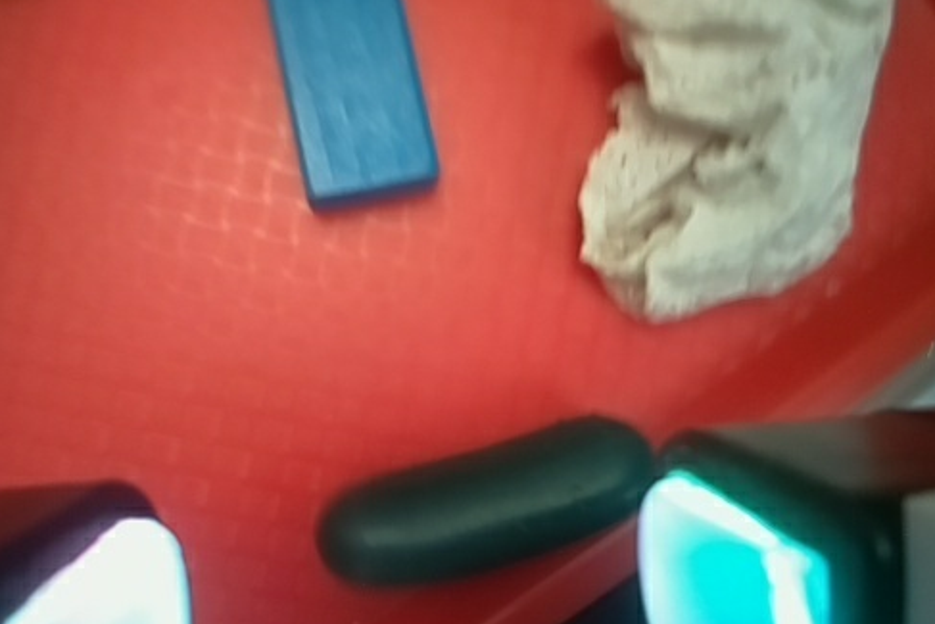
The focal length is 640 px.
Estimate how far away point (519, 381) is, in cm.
15.1
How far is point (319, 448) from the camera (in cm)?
14.7
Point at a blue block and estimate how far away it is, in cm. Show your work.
Position in the image: (361, 123)
Edges: (284, 76), (412, 50)
Size in the image = sqrt((412 - 284)**2 + (76 - 50)**2) = 131 px
Real size ~ 2.8 cm
Distance = focal length * real size / size in the image = 640 * 2.8 / 131 = 13.7 cm
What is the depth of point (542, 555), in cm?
13.9
